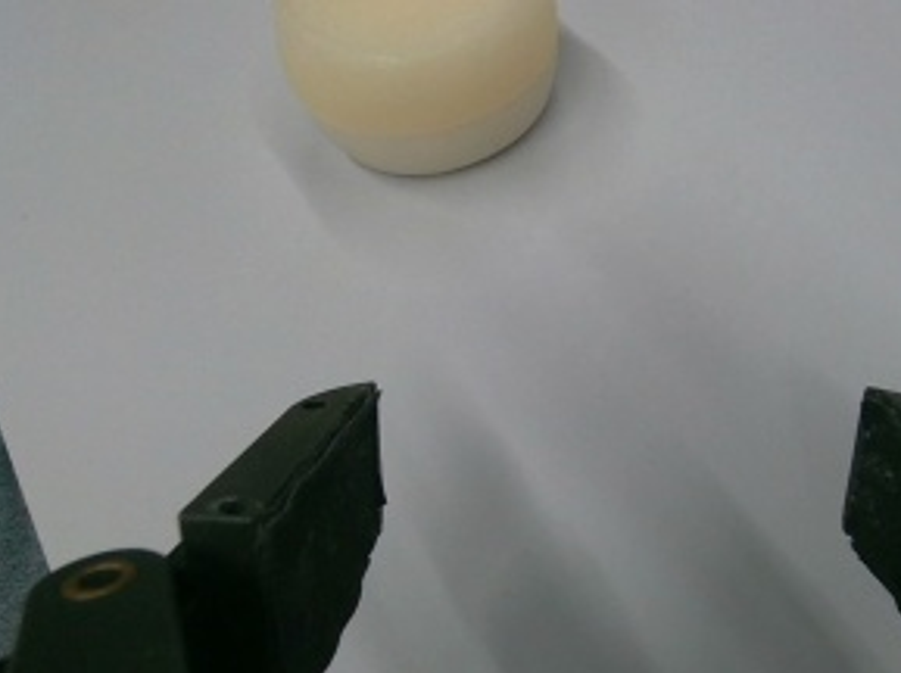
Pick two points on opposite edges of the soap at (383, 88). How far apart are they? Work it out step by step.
Actual size: about 5.9 cm
Edge pixels: (294, 88), (550, 88)
Size in the image = 550 - 294 = 256 px
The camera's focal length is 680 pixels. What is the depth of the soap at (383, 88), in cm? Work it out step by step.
Distance = focal length * actual size / size in the image = 680 * 5.9 / 256 = 15.7 cm
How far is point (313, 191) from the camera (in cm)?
17.0
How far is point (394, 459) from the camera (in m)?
0.137
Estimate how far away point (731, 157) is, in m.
0.162
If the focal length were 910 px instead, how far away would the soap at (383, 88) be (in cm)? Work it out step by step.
Distance = focal length * actual size / size in the image = 910 * 5.9 / 256 = 21.0 cm
